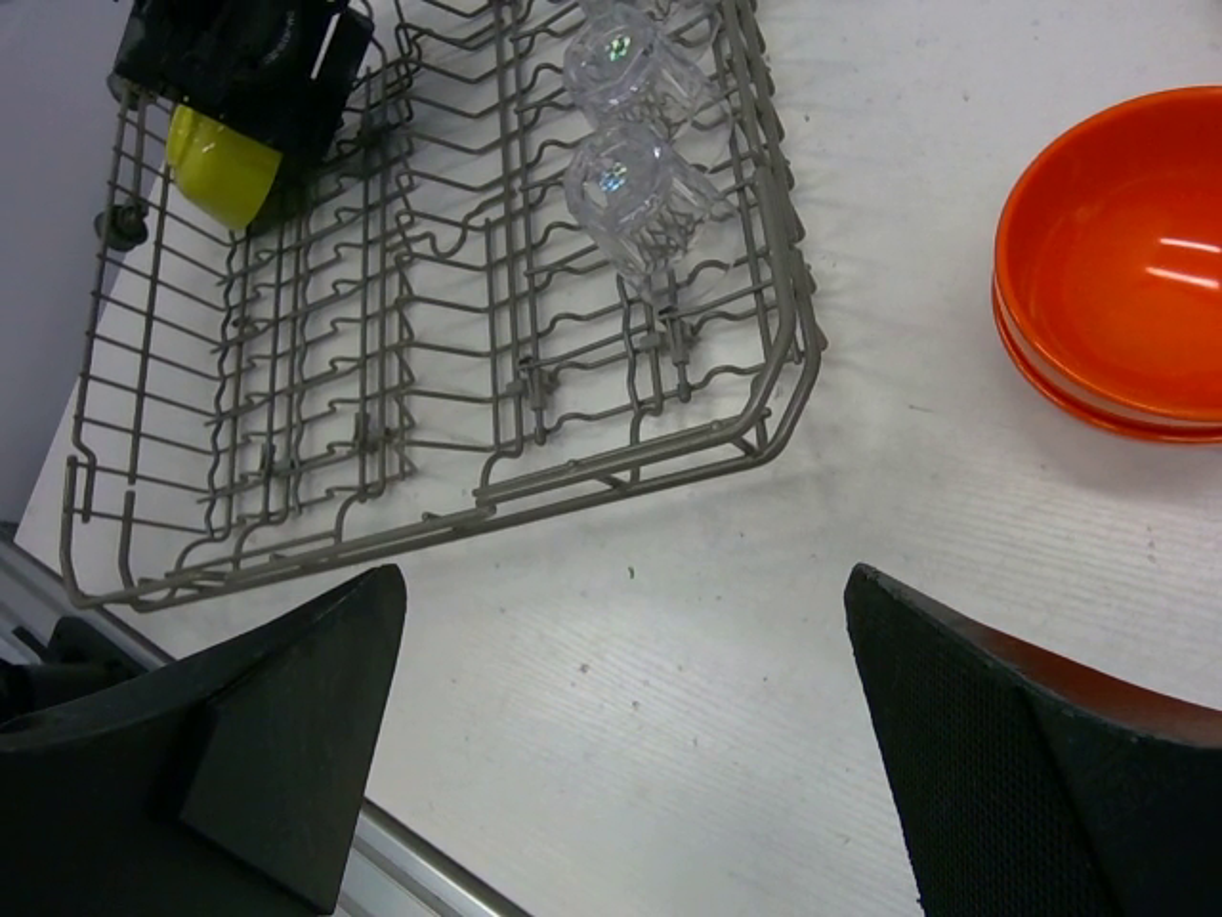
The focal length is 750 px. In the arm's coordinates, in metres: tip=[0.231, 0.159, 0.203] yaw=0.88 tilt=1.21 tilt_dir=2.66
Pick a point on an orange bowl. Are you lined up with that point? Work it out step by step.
Orange bowl: at (1110, 234)
Where the gripper would land if lowered straight down: (841, 624)
Error right in the picture ~ 0.111 m
Error up in the picture ~ 0.123 m
Picture right, in the arm's axes = (cos(yaw), sin(yaw)) = (cos(0.88), sin(0.88)) = (0.637, 0.771)
Picture up, in the arm's axes = (-sin(yaw), cos(yaw)) = (-0.771, 0.637)
Move = error right * picture right + error up * picture up = 0.111 * (0.637, 0.771) + 0.123 * (-0.771, 0.637) = (-0.024, 0.164) m
Goal = tip + move = (0.231, 0.159) + (-0.024, 0.164) = (0.207, 0.323) m
Distance to move = sqrt((-0.024)**2 + 0.164**2) = 0.166 m
Lined up (within 0.02 m)? 0.166 >= 0.02, so no
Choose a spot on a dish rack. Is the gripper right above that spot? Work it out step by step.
Dish rack: at (409, 367)
Where the gripper would land if lowered straight down: (841, 624)
Error right in the picture ~ -0.245 m
Error up in the picture ~ 0.162 m
Picture right, in the arm's axes = (cos(yaw), sin(yaw)) = (cos(0.88), sin(0.88)) = (0.637, 0.771)
Picture up, in the arm's axes = (-sin(yaw), cos(yaw)) = (-0.771, 0.637)
Move = error right * picture right + error up * picture up = -0.245 * (0.637, 0.771) + 0.162 * (-0.771, 0.637) = (-0.281, -0.086) m
Goal = tip + move = (0.231, 0.159) + (-0.281, -0.086) = (-0.050, 0.073) m
Distance to move = sqrt((-0.281)**2 + (-0.086)**2) = 0.294 m
Lined up (within 0.02 m)? 0.294 >= 0.02, so no
